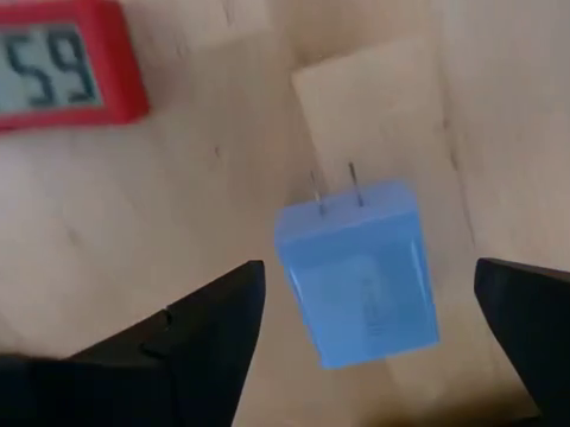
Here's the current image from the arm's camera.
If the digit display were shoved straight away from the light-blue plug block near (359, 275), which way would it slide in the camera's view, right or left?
Left.
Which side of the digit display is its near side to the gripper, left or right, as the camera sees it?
Right.
